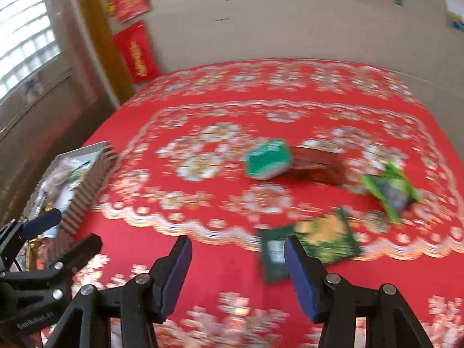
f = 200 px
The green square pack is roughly 5.6 centimetres across.
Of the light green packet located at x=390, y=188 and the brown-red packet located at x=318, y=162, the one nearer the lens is the light green packet.
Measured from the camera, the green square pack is 21.4 centimetres away.
